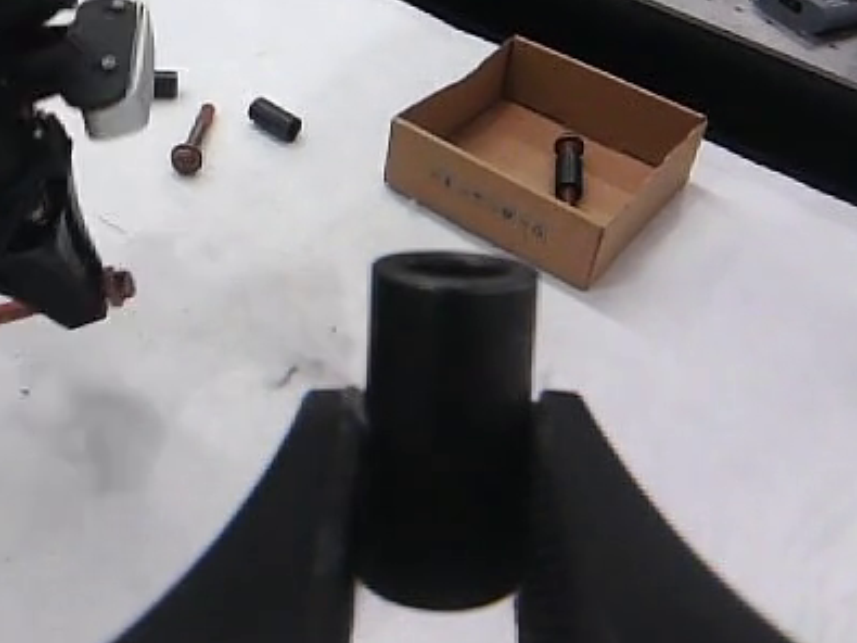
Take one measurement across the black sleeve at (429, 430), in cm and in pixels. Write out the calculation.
Actual size ≈ 1.8 cm
Edges: (365, 426), (532, 437)
Size in the image = sqrt((532 - 365)^2 + (437 - 426)^2) = 167 px
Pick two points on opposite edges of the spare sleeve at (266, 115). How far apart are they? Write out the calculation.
Actual size ≈ 3.9 cm
Edges: (249, 104), (296, 135)
Size in the image = sqrt((296 - 249)^2 + (135 - 104)^2) = 56 px
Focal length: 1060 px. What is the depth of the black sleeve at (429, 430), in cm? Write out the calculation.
Depth = focal length * actual size / size in the image = 1060 * 1.8 / 167 = 11.4 cm
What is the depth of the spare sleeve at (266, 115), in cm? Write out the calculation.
Depth = focal length * actual size / size in the image = 1060 * 3.9 / 56 = 73.8 cm
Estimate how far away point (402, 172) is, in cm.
65.6
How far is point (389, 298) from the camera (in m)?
0.11
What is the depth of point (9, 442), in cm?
49.3
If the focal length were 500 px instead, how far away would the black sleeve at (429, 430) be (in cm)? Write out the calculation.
Depth = focal length * actual size / size in the image = 500 * 1.8 / 167 = 5.4 cm
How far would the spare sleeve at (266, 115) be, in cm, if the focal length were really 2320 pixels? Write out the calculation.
Depth = focal length * actual size / size in the image = 2320 * 3.9 / 56 = 161.6 cm
